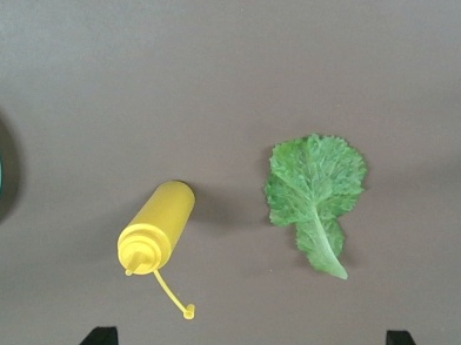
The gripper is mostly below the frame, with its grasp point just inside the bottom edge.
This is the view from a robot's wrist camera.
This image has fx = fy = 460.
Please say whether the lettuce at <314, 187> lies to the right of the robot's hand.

yes

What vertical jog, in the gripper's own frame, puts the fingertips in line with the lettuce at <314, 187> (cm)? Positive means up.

0.6

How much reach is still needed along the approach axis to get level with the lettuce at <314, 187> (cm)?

35.2

